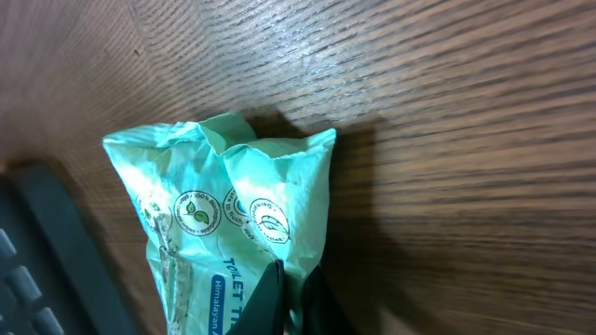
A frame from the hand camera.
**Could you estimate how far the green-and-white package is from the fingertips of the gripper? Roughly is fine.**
That's about 0.03 metres.

